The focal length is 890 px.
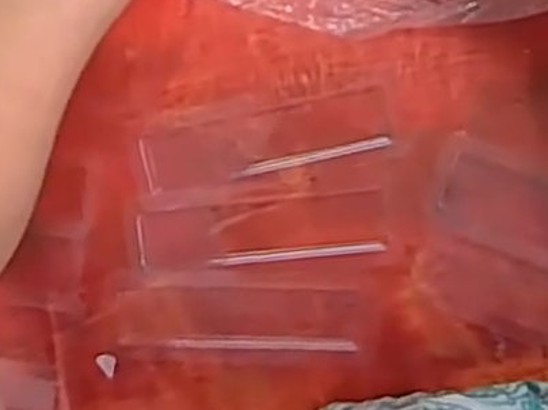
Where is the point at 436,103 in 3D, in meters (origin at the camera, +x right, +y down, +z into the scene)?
(0.081, -0.051, 0.446)

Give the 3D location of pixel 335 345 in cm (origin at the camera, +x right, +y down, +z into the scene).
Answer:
(3.1, 7.1, 46.2)

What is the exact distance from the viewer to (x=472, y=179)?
0.45 metres

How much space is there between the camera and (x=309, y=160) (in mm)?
453

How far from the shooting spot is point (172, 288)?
1.527ft

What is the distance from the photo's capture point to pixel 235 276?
1.527 feet

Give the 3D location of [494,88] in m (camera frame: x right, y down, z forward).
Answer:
(0.110, -0.058, 0.445)

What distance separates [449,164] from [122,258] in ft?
0.56

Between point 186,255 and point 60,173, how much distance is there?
7.7cm

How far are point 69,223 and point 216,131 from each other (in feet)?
0.29

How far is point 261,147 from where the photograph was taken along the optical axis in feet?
1.48

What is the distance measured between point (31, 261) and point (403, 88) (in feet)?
0.69

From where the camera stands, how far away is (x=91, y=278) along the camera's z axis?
459mm

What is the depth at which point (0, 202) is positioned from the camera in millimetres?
360

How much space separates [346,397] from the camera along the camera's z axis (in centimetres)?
46.6

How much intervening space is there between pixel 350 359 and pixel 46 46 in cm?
22.4

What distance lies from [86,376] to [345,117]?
190 millimetres

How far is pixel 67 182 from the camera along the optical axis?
448 millimetres
